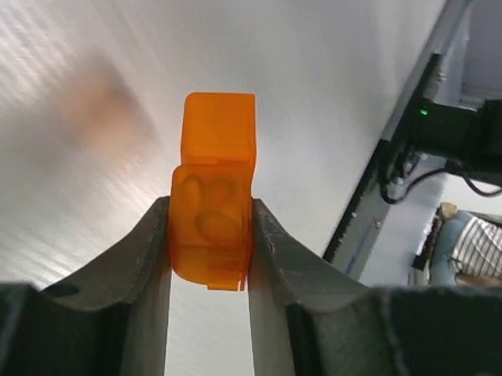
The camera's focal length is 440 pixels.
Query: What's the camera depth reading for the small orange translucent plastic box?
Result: 12.7 cm
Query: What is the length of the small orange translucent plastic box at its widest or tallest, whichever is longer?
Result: 6.1 cm
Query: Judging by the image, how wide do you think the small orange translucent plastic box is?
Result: 2.3 cm
